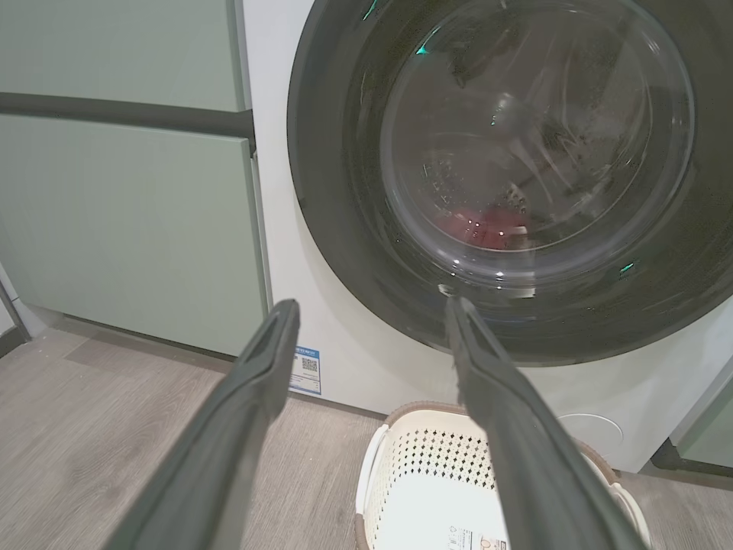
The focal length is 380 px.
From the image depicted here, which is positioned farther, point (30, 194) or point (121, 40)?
point (30, 194)

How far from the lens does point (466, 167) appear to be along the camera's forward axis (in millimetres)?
419

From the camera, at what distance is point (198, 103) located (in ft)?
1.410

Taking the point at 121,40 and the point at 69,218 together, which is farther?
the point at 69,218

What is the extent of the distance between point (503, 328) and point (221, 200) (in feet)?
1.300

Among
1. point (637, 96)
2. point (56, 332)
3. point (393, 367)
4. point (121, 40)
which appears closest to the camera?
point (637, 96)

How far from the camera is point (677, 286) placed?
360 mm

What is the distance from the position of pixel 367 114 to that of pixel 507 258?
9.44 inches

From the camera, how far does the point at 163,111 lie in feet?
1.539

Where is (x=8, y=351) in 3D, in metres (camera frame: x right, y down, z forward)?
(-0.768, 0.164, 0.808)

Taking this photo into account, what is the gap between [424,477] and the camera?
569 mm

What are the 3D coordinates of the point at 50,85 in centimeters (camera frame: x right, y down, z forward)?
(-41.2, -24.7, 48.0)

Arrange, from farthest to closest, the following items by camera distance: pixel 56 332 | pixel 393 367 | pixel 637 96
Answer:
pixel 56 332 > pixel 393 367 > pixel 637 96

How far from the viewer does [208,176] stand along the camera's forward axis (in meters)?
0.486

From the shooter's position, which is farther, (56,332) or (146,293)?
(56,332)

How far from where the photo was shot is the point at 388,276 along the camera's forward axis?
0.464 metres

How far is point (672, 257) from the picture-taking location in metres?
0.354

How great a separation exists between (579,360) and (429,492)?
0.299m

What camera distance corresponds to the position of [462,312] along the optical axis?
0.317ft

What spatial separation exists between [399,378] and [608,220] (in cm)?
36.3

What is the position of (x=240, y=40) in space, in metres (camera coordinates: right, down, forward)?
(-0.132, -0.245, 0.384)

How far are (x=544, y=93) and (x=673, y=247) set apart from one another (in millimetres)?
198

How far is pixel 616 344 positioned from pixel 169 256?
620mm
